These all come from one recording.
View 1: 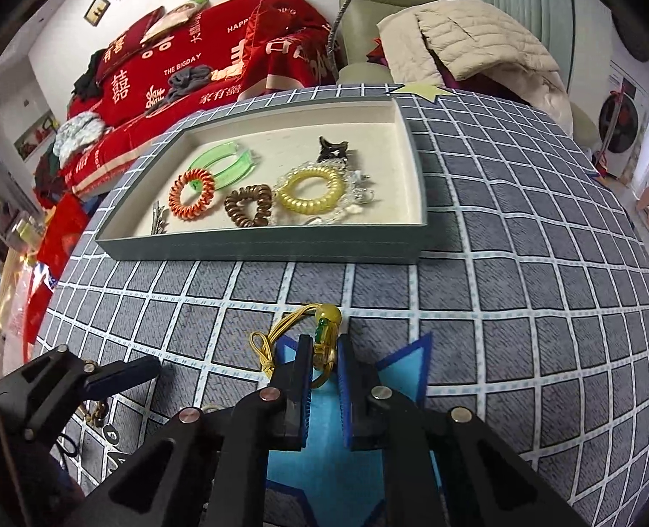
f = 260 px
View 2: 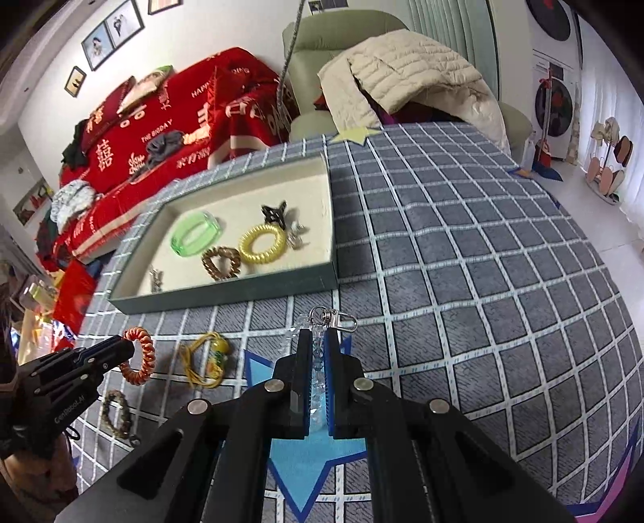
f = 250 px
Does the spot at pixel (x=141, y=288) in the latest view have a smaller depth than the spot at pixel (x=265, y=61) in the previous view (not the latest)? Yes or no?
yes
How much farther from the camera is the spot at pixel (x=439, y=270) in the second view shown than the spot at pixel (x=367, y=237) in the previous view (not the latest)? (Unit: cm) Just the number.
5.3
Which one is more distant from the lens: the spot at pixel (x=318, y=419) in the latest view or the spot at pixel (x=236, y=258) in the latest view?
spot at pixel (x=236, y=258) in the latest view
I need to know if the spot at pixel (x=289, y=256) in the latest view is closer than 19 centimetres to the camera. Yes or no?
no
